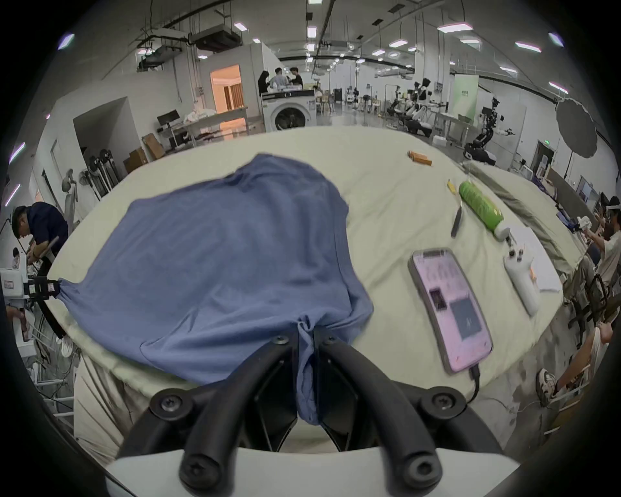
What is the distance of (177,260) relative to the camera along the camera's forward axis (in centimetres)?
26.7

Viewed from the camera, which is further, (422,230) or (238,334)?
(422,230)

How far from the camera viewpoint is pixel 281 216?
1.039 ft

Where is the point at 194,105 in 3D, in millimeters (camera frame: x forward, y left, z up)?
(4118, 3917, 4826)

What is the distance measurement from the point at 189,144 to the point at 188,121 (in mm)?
3986

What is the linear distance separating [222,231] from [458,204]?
0.52 metres

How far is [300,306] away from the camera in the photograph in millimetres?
200

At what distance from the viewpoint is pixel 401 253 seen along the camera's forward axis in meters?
0.25

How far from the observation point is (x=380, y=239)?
0.27 m

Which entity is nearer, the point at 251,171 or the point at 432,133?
the point at 251,171

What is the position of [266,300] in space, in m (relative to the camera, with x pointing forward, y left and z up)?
(0.210, 0.052, -0.062)

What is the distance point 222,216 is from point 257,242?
124 millimetres

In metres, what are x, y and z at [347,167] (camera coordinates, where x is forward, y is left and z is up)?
(0.464, -0.101, 0.223)

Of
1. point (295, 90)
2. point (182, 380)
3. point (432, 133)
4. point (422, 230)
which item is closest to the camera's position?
point (182, 380)

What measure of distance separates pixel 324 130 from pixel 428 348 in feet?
3.24

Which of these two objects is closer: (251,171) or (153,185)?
(251,171)

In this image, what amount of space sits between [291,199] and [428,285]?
0.906ft

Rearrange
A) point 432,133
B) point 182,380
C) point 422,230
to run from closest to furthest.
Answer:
point 182,380, point 422,230, point 432,133

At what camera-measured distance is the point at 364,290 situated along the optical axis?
0.21 m

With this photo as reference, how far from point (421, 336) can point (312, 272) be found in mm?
154

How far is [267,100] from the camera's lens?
1548 millimetres

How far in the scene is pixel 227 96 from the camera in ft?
16.20

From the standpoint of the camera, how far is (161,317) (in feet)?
0.63
